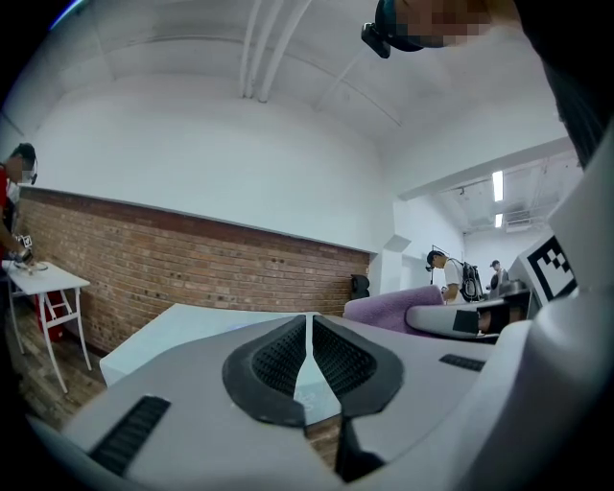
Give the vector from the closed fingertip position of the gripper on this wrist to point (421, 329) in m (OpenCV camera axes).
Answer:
(0.113, 0.038, 0.008)

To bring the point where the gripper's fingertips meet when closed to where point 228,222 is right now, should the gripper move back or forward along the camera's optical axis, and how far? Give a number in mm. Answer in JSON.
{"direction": "forward", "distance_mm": 839}

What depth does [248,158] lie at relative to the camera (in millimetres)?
1021

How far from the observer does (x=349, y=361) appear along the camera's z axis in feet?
0.213

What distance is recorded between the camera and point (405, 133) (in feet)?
4.785

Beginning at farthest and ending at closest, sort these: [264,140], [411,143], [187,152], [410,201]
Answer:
1. [410,201]
2. [411,143]
3. [264,140]
4. [187,152]

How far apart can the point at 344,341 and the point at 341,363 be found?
0.057 ft

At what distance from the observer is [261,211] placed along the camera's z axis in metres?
1.036

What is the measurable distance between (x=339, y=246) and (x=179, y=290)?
1458mm

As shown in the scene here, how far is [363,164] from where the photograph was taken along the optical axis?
163.4cm

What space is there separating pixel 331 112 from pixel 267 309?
92.27 inches

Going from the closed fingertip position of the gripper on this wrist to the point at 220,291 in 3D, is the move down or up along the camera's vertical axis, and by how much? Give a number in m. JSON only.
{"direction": "down", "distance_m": 0.298}

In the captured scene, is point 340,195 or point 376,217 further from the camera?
point 376,217

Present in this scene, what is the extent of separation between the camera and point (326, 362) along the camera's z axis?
0.085m

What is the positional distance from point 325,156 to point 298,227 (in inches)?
33.51

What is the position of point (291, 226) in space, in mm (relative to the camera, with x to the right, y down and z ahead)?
(-133, -139, 1130)

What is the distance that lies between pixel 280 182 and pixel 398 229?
1299 mm

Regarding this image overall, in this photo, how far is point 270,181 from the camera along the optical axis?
1.085 meters

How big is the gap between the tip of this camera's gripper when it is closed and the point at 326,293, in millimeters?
1335

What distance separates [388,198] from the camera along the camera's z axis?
152.8 cm

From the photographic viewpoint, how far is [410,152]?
1404 mm

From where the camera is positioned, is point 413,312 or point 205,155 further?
point 205,155

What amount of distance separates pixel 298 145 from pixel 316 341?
1550 mm

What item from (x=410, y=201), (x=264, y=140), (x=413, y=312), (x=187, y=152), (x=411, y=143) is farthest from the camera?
(x=410, y=201)

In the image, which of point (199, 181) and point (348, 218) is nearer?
point (199, 181)

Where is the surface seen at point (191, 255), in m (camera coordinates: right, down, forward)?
(-0.860, 0.082, 0.899)

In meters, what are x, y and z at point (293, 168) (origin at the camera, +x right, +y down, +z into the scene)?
(-0.132, -0.673, 1.188)
